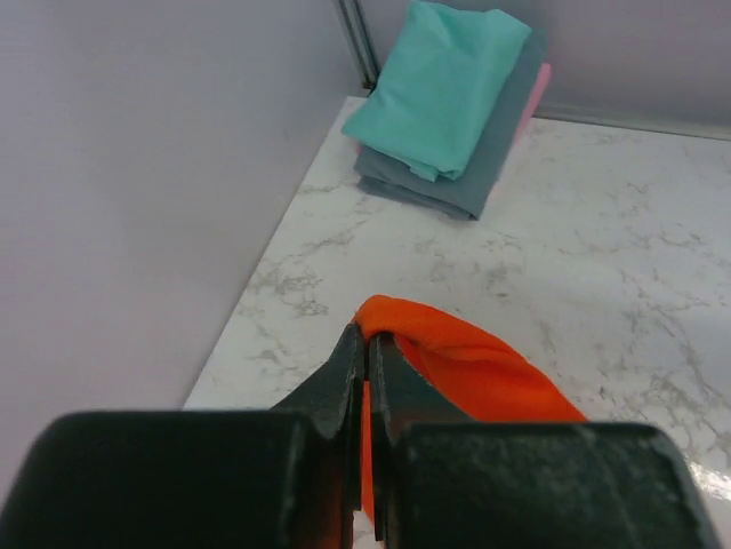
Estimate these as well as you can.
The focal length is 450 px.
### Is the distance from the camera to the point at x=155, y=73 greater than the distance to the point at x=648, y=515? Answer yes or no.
Yes

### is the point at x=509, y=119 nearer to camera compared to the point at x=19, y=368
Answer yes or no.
No

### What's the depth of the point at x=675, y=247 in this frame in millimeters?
513

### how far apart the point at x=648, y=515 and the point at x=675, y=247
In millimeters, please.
589

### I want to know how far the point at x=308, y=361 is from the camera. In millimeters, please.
573

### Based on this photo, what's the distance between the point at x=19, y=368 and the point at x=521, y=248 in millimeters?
543

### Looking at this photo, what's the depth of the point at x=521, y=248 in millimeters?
562

